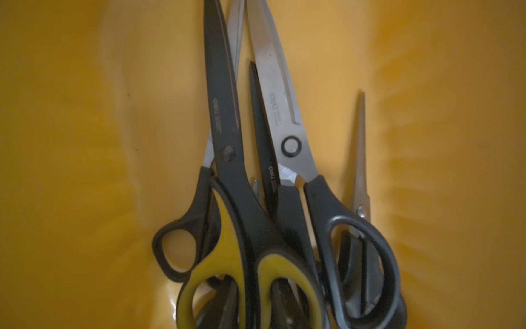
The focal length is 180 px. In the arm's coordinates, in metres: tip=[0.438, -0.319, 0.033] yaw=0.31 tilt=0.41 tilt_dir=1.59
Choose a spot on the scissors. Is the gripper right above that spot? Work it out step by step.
Scissors: at (251, 255)
Going straight down, the gripper lands at: (258, 272)
Gap right in the image ≈ -0.004 m
Gap up in the image ≈ 0.011 m
Image right, in the arm's axes = (cos(yaw), sin(yaw)) = (cos(0.31), sin(0.31)) = (0.952, 0.305)
Image up, in the arm's axes = (-sin(yaw), cos(yaw)) = (-0.305, 0.952)
Move = gap right × image right + gap up × image up = -0.004 × (0.952, 0.305) + 0.011 × (-0.305, 0.952) = (-0.007, 0.009) m
Target = tip + move = (0.438, -0.319) + (-0.007, 0.009) = (0.431, -0.310) m
Distance to move = √((-0.007)² + 0.009²) = 0.011 m
Lined up (within 0.02 m)? 0.011 < 0.02, so yes
